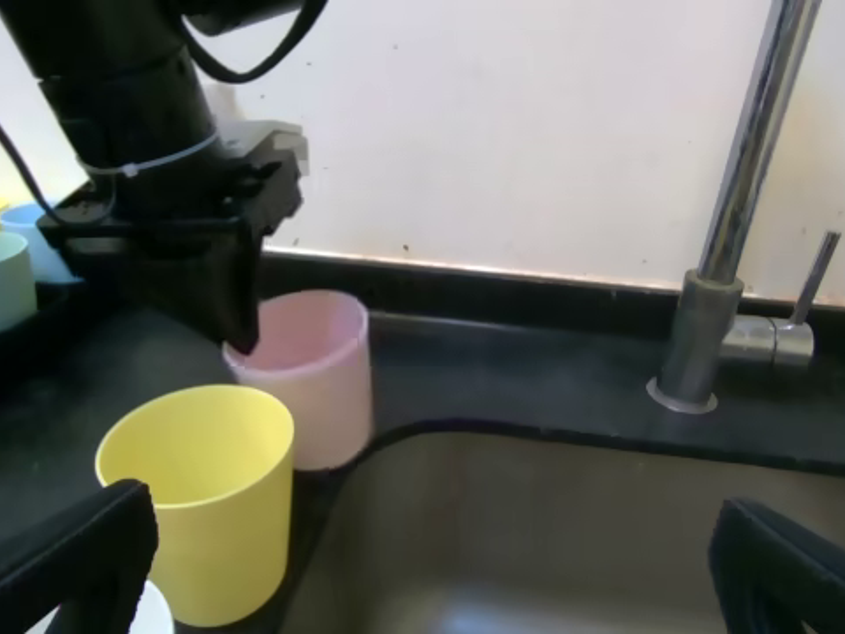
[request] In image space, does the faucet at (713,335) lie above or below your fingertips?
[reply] above
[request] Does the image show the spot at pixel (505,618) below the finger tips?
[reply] yes
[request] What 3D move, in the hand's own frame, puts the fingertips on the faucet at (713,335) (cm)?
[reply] right by 17.4 centimeters, down by 10.9 centimeters and forward by 26.0 centimeters
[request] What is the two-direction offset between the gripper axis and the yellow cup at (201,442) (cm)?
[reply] left by 11.2 centimeters and down by 9.8 centimeters
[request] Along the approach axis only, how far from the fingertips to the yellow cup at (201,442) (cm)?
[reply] about 13.5 centimeters
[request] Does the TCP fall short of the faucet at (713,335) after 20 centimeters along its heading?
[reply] yes
